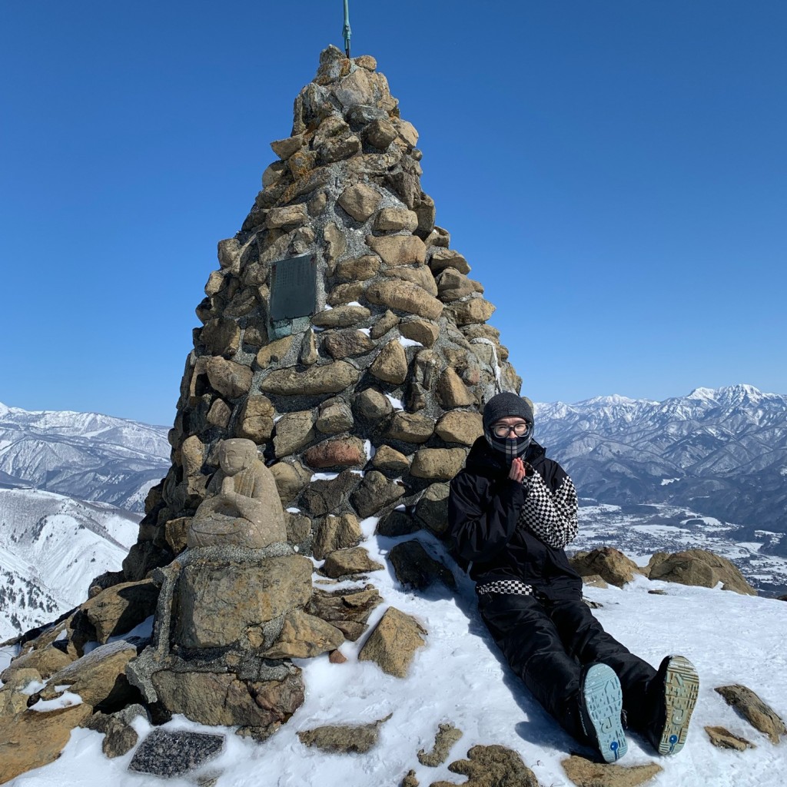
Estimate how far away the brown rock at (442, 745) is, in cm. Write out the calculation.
Opposite edges: (455, 726), (423, 765)
True span ≈ 27.8 cm
Span in the image = √((455 - 423)² + (765 - 726)²) = 50 px
Focal length ≈ 530 px
Distance from the camera = focal length · true span / span in the image = 530 · 27.8 / 50 = 294.7 cm
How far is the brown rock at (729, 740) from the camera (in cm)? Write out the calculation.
Opposite edges: (704, 726), (746, 749)
True span ≈ 26.2 cm
Span in the image = √((746 - 704)² + (749 - 726)²) = 48 px
Distance from the camera = focal length · true span / span in the image = 530 · 26.2 / 48 = 289.3 cm
